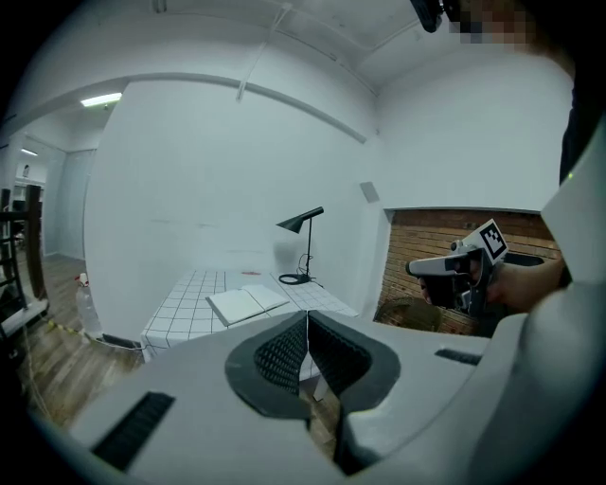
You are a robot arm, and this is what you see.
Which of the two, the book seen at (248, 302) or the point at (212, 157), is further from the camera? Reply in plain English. Of the book seen at (248, 302) and the point at (212, 157), the one farther from the camera is the point at (212, 157).
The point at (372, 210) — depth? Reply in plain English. The point at (372, 210) sits 1.383 meters from the camera.
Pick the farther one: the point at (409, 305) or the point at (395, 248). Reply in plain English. Of the point at (409, 305) and the point at (395, 248), the more distant from the viewpoint is the point at (395, 248).
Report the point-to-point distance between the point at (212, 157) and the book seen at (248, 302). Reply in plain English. Going straight from the point at (212, 157) to the book seen at (248, 302) covers 0.918 meters.
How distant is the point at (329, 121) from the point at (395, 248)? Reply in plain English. The point at (395, 248) and the point at (329, 121) sit about 1.414 meters from each other.
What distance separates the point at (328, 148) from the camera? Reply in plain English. Relative to the camera, the point at (328, 148) sits at a depth of 1.145 meters.
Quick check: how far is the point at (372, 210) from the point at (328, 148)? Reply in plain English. A straight line from the point at (372, 210) to the point at (328, 148) would be 0.758 meters long.
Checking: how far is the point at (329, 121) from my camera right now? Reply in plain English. Measured from the camera, the point at (329, 121) is 1.109 meters away.
